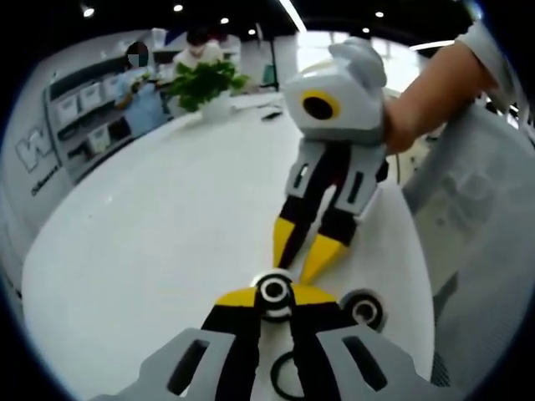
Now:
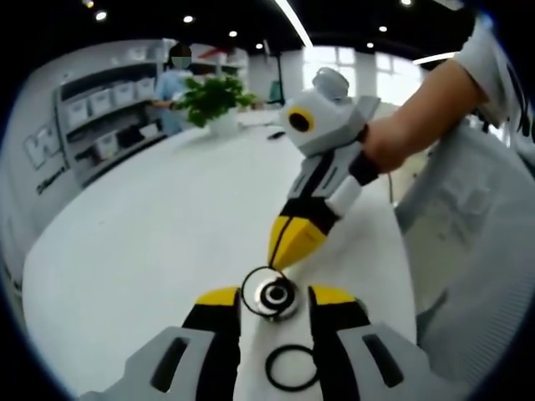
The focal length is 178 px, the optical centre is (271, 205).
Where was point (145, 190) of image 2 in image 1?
[135, 181]
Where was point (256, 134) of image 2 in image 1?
[250, 117]
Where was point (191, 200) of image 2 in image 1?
[181, 188]
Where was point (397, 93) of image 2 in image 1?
[394, 78]
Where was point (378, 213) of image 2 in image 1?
[387, 198]
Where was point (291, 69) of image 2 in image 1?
[284, 54]
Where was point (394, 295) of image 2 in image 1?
[411, 290]
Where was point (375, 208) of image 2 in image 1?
[384, 192]
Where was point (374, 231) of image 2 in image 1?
[385, 218]
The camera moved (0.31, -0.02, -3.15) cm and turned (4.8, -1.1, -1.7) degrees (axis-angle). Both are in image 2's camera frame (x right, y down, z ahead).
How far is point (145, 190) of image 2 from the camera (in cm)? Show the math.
In image 1: (135, 181)
Lens distortion: too large to triangulate
Depth: about 38.5 cm
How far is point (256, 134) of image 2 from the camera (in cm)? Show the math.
In image 1: (250, 117)
Lens distortion: too large to triangulate
Depth: about 71.1 cm
